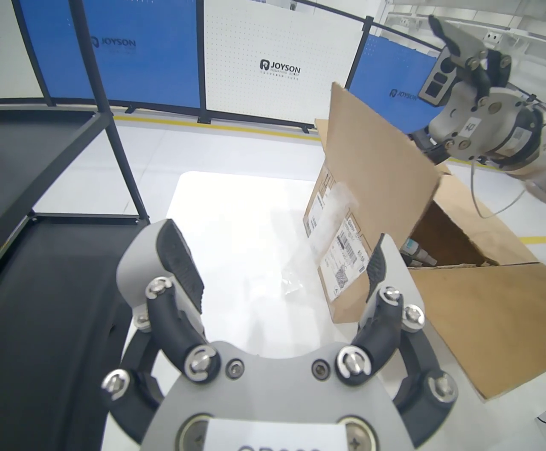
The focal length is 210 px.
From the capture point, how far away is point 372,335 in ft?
0.24

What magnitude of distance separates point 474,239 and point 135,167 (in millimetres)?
1902

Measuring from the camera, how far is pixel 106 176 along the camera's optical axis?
135.2cm

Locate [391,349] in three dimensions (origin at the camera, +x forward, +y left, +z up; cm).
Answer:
(7.1, -4.1, -4.5)

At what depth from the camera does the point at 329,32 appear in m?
1.80

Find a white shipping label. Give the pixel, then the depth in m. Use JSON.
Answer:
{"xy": [346, 251], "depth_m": 0.292}

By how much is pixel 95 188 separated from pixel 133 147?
0.60m

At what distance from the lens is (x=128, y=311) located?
1.634 ft

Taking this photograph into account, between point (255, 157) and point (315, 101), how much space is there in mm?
1045

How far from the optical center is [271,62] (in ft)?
6.33

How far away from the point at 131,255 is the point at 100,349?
0.55m

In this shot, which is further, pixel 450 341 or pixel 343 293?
pixel 343 293

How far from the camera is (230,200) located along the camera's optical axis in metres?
0.48

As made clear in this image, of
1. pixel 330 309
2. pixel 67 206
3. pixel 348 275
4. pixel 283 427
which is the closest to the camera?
pixel 283 427

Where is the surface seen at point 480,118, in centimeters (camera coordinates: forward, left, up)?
(16.6, -18.2, 9.6)

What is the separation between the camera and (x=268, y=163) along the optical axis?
74.16 inches

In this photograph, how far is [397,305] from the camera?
0.265 ft

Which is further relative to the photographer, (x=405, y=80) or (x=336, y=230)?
(x=405, y=80)
